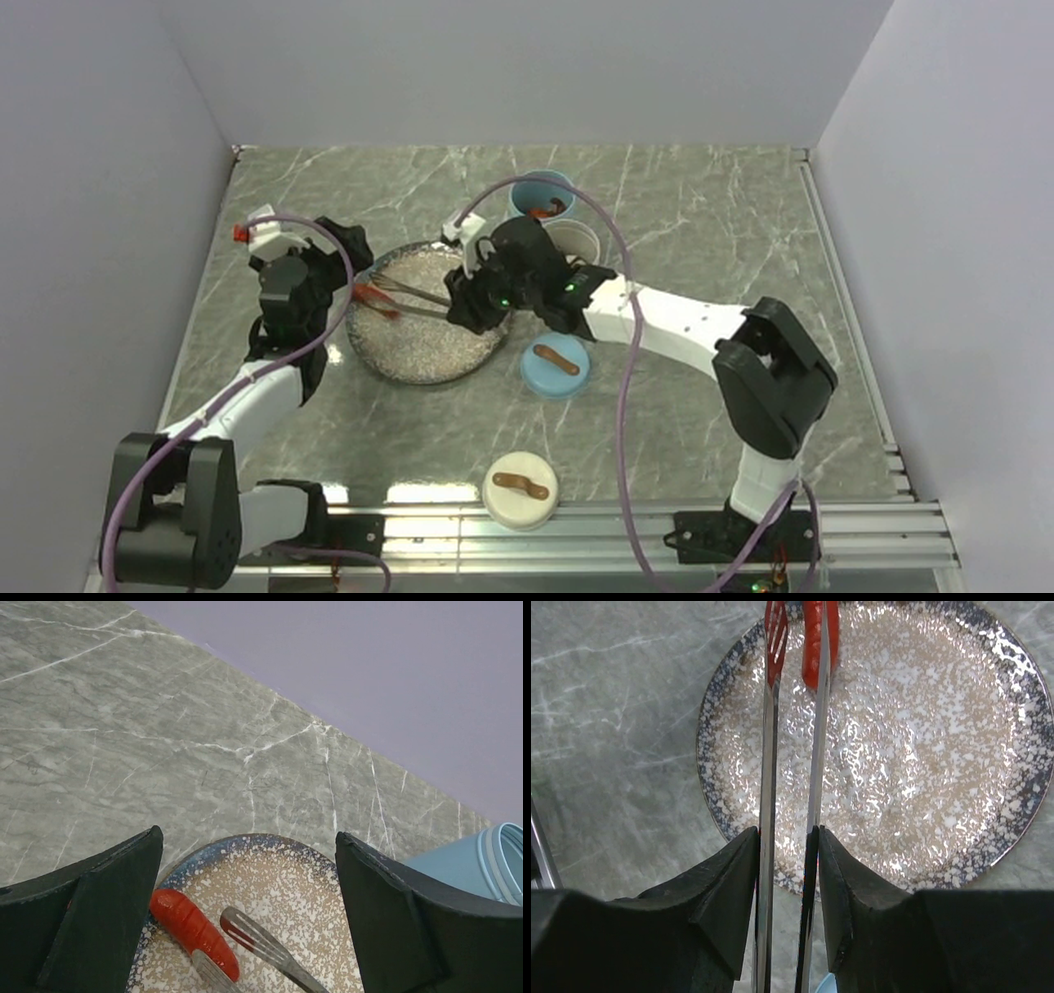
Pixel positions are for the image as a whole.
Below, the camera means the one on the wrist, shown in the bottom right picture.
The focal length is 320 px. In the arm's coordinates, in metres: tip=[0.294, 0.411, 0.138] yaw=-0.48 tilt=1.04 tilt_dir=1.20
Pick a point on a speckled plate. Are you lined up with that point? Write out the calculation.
Speckled plate: at (924, 764)
Where the gripper would land if lowered straight down: (820, 840)
Gap right in the picture ≈ 0.084 m
Gap up in the picture ≈ 0.058 m
Picture right, in the arm's axes = (cos(yaw), sin(yaw)) = (cos(-0.48), sin(-0.48)) = (0.887, -0.462)
Picture up, in the arm's axes = (-sin(yaw), cos(yaw)) = (0.462, 0.887)
Move = gap right × picture right + gap up × picture up = 0.084 × (0.887, -0.462) + 0.058 × (0.462, 0.887) = (0.101, 0.013) m
New position = tip + move = (0.294, 0.411) + (0.101, 0.013) = (0.395, 0.424) m
Distance to move = √(0.101² + 0.013²) = 0.102 m
Lined up (within 0.02 m)? 0.102 ≥ 0.02, so no
